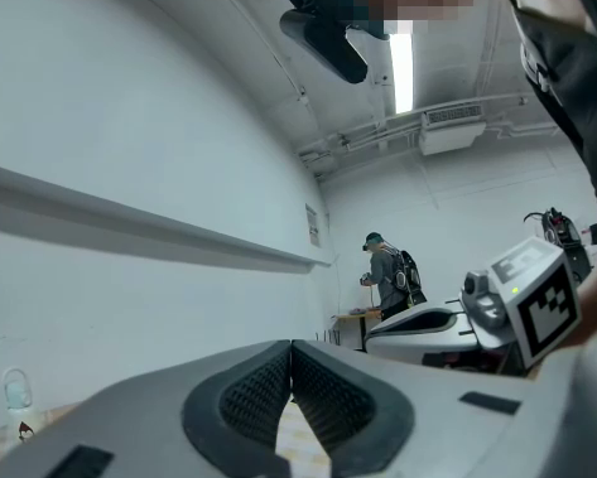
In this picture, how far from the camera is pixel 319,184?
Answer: roughly 314 centimeters
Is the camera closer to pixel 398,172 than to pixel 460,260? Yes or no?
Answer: no
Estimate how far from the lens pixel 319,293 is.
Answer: roughly 235 centimeters
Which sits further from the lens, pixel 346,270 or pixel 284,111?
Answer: pixel 346,270
